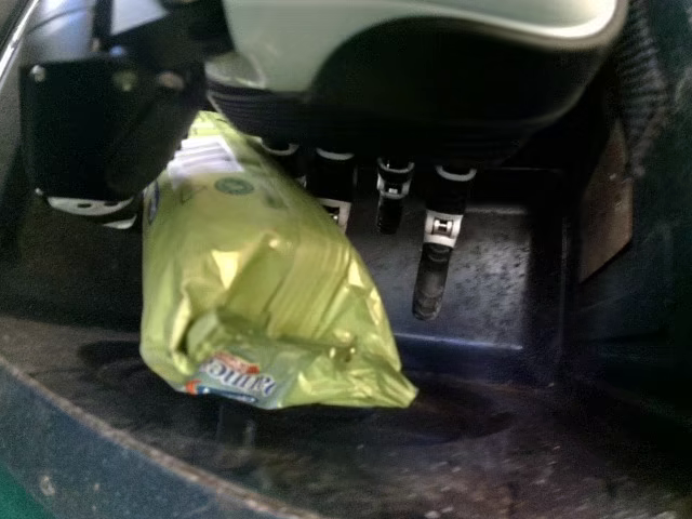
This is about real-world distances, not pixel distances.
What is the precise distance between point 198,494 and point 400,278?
0.975 ft

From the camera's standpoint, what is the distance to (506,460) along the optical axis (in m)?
0.09

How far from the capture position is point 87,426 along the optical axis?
0.230ft

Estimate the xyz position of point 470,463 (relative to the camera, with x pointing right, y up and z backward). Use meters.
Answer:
(0.029, -0.060, -0.090)

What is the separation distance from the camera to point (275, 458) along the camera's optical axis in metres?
0.08

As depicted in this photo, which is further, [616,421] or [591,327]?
[591,327]

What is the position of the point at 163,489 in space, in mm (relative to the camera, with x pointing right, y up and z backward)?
(-37, -49, -59)

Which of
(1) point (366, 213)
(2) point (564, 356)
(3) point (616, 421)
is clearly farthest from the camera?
(1) point (366, 213)

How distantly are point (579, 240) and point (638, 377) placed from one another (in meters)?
0.14

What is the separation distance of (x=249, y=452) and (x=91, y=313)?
0.764 ft

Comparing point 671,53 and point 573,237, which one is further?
point 573,237

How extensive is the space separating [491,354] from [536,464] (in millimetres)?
222

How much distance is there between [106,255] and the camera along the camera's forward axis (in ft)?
0.84

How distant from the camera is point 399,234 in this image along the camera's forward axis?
359 millimetres

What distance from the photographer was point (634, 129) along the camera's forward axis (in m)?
0.12

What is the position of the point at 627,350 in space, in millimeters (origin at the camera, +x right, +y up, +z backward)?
(100, -44, -123)

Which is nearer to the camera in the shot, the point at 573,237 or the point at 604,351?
the point at 604,351

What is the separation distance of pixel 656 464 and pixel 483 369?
224 millimetres

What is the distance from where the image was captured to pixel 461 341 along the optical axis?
0.31m

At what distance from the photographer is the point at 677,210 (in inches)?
3.51

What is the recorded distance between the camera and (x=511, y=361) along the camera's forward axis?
0.29 m

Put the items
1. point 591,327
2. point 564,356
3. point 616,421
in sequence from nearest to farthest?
1. point 616,421
2. point 591,327
3. point 564,356

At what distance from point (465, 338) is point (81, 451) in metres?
0.29
